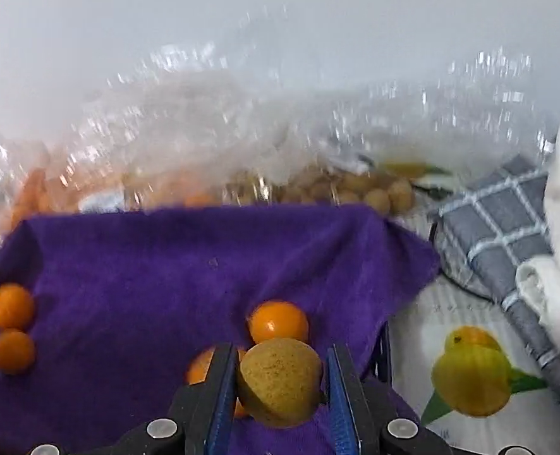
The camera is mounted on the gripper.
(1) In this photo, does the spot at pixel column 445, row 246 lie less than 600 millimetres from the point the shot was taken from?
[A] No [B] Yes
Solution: B
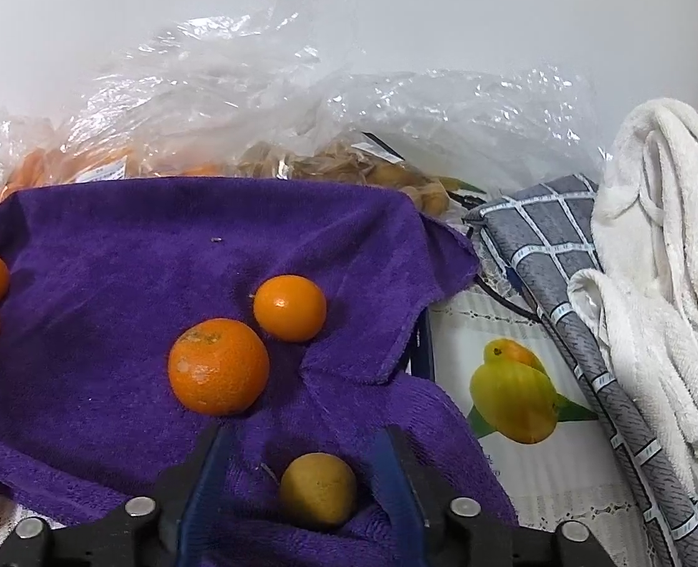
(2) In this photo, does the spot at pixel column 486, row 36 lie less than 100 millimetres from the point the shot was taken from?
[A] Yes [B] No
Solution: B
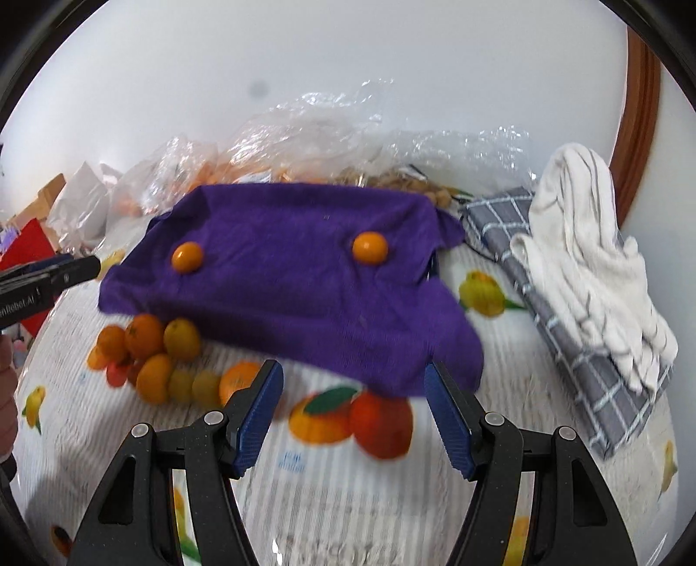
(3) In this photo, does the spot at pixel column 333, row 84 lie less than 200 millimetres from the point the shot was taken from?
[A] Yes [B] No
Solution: B
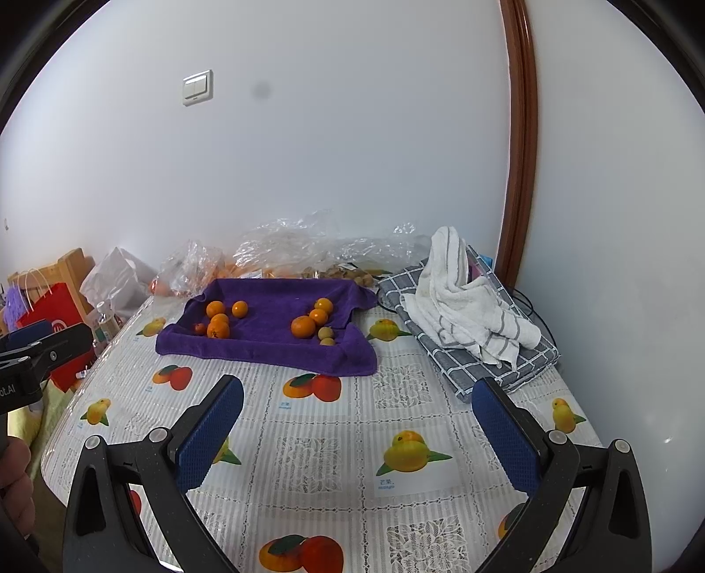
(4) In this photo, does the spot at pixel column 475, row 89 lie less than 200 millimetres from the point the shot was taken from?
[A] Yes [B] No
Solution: B
